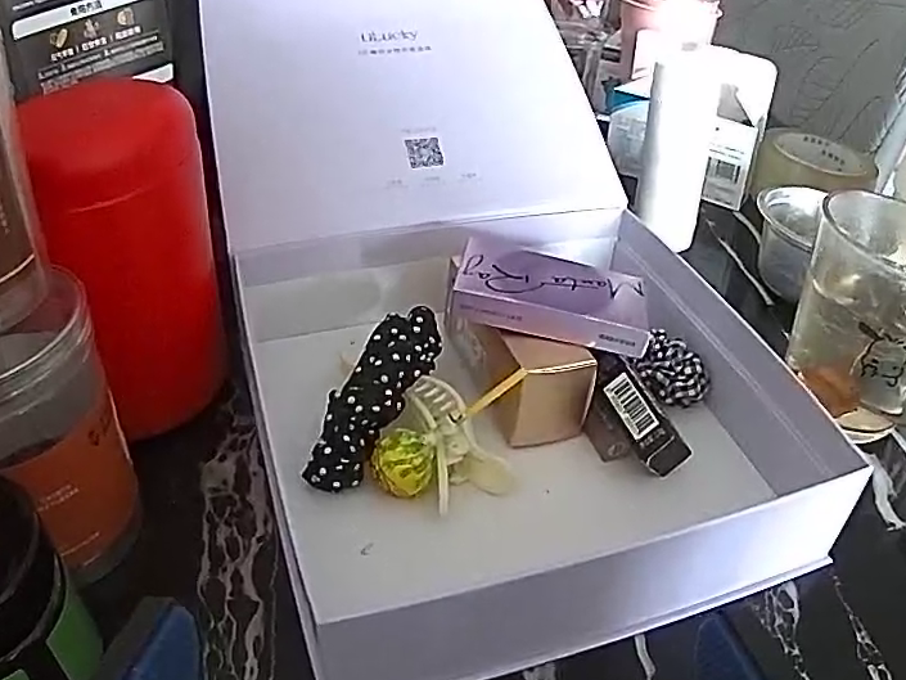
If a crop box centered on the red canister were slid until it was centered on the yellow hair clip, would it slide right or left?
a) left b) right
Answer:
b
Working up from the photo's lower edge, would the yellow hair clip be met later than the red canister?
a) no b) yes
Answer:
a
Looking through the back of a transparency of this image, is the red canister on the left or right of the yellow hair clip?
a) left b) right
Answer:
b
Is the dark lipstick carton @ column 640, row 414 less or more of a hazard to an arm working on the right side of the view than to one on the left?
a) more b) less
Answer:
a
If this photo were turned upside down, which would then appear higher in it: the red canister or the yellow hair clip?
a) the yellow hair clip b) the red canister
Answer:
a
